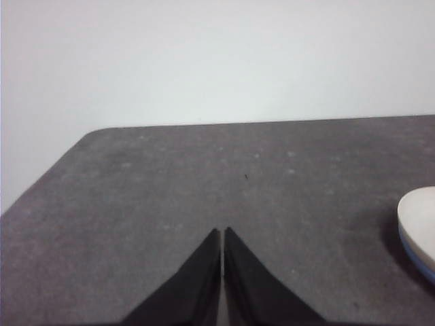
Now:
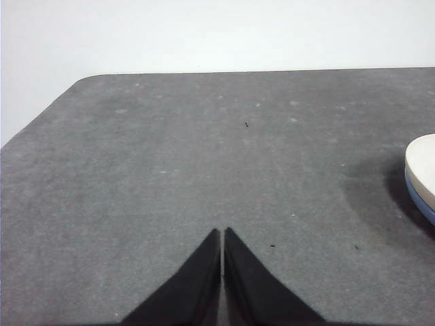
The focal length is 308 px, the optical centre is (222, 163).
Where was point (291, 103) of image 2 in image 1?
[288, 154]
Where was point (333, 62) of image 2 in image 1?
[327, 112]
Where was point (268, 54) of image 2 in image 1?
[265, 107]
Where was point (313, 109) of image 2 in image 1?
[310, 159]
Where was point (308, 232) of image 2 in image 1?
[308, 289]
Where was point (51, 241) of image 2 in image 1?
[58, 302]
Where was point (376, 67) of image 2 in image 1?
[368, 116]
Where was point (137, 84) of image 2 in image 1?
[142, 137]
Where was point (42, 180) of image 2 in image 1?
[50, 238]
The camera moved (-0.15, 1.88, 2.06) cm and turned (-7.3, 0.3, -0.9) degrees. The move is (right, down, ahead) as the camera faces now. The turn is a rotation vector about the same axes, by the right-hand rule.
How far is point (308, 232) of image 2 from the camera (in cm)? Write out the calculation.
In image 1: (308, 289)
Lens distortion: small
Corrected for the turn = (308, 289) rotated by (7.3, -0.3, 0.9) degrees = (301, 246)
Disparity in y = 246 - 232 = 14 px
Pixels from centre = 246 - 163 = 83 px
Depth = (focal length * move down - pixels from centre * move ahead) / disparity = (308 * 1.88 - 83 * 2.06) / 14 = (579.04 - 170.98) / 14 = 408.06 / 14 = 29.1 cm
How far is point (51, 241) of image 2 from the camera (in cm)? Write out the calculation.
In image 1: (58, 302)
Lens distortion: small
Corrected for the turn = (58, 302) rotated by (7.3, -0.3, 0.9) degrees = (62, 255)
Disparity in y = 255 - 241 = 14 px
Pixels from centre = 255 - 163 = 92 px
Depth = (focal length * move down - pixels from centre * move ahead) / disparity = (308 * 1.88 - 92 * 2.06) / 14 = (579.04 - 189.52) / 14 = 389.52 / 14 = 27.8 cm
